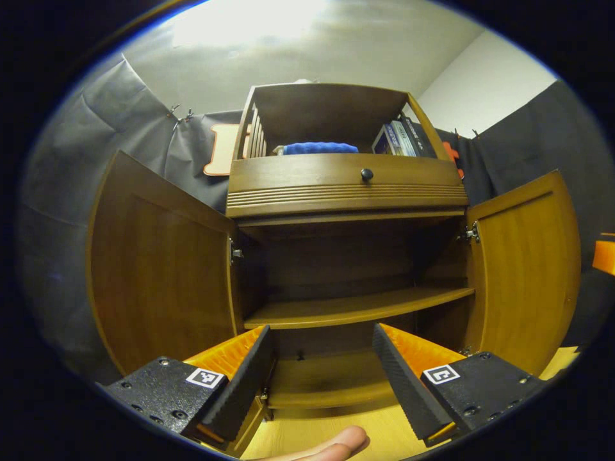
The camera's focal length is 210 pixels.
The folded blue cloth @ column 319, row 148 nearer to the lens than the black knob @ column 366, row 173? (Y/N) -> N
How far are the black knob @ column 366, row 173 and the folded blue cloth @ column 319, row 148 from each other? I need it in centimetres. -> 14.9 cm
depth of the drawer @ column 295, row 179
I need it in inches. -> Roughly 15.8 in from the viewpoint.
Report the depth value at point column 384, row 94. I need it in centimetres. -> 58.1 cm, roughly.
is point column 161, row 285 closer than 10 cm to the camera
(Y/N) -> N
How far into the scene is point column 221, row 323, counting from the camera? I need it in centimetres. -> Approximately 27.9 cm.
